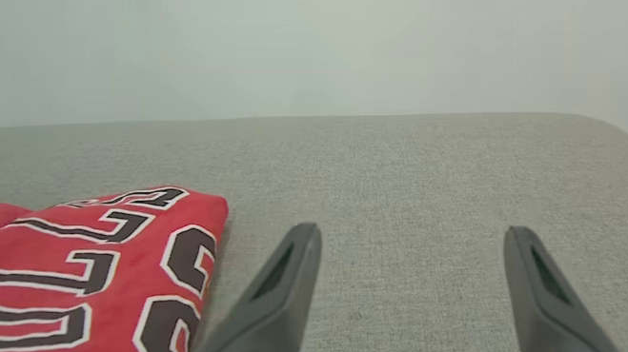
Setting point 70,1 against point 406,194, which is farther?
point 70,1

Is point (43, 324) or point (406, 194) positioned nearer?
point (43, 324)

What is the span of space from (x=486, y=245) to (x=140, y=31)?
61.9 cm

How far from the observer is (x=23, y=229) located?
0.814 feet

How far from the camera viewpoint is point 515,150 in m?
0.381

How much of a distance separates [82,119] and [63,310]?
25.86 inches

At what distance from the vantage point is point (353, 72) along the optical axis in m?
0.722

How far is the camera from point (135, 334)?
0.201 m

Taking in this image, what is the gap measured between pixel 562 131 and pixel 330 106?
39.7 centimetres

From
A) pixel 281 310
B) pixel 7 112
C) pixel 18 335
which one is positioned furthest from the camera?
pixel 7 112

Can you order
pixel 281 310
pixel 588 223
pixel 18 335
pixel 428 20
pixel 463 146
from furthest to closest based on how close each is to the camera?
1. pixel 428 20
2. pixel 463 146
3. pixel 588 223
4. pixel 18 335
5. pixel 281 310

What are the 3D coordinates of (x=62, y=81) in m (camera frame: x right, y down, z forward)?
(-0.362, -0.140, 0.770)

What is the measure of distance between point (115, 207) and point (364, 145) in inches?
7.87

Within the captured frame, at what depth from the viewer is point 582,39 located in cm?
66.4

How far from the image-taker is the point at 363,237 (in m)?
0.286

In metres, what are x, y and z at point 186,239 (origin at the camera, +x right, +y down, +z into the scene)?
(-0.062, 0.032, 0.254)

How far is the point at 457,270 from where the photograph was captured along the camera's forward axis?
254mm

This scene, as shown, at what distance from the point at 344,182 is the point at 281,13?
42.7 centimetres

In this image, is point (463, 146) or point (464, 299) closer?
point (464, 299)

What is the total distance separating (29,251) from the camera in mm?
236

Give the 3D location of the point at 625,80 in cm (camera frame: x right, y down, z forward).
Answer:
(51.7, -16.2, 69.3)

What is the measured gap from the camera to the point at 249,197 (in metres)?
0.334

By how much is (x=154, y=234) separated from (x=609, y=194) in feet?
0.994
